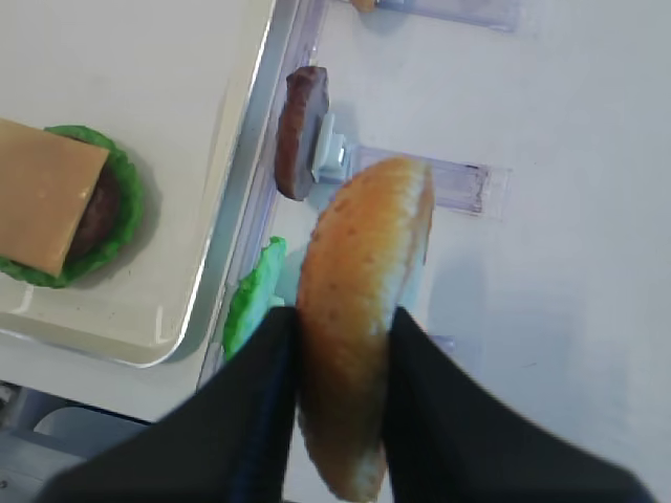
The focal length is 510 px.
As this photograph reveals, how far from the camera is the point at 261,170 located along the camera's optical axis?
385 millimetres

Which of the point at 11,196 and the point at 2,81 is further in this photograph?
the point at 2,81

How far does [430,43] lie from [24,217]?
31.2cm

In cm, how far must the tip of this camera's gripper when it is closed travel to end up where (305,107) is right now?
20.1

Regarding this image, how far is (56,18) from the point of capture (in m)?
0.419

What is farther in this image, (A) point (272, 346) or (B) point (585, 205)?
(B) point (585, 205)

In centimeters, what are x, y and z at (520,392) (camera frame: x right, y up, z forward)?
(12.3, -10.7, 34.9)

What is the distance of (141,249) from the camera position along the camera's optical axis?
38.1 cm

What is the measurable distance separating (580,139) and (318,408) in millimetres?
336

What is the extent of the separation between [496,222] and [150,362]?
260 millimetres

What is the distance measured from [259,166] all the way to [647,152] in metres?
0.280

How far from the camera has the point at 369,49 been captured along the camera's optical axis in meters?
0.396

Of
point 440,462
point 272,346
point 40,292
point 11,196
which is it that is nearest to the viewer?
point 440,462

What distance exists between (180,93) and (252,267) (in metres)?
0.149

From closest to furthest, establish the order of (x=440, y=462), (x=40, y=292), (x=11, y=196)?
1. (x=440, y=462)
2. (x=11, y=196)
3. (x=40, y=292)

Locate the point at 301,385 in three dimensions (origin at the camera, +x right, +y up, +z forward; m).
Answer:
(-0.008, -0.033, 0.112)

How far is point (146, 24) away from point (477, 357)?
1.180 feet

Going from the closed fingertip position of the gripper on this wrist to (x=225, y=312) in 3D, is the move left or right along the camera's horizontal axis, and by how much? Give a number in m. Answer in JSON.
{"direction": "left", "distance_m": 0.080}

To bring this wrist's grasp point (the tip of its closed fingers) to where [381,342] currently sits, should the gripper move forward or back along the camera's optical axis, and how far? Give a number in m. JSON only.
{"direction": "back", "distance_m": 0.020}

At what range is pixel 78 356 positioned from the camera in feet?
1.222

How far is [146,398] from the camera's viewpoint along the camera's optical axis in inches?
14.27

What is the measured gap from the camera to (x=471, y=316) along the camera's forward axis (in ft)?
1.177

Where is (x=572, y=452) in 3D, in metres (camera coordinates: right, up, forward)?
(0.029, -0.027, 0.063)

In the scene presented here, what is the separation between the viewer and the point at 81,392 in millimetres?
368

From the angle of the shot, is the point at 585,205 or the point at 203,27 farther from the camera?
the point at 203,27

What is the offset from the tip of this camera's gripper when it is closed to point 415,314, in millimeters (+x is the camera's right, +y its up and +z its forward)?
(55, -31, 239)

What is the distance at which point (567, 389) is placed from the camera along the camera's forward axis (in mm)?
347
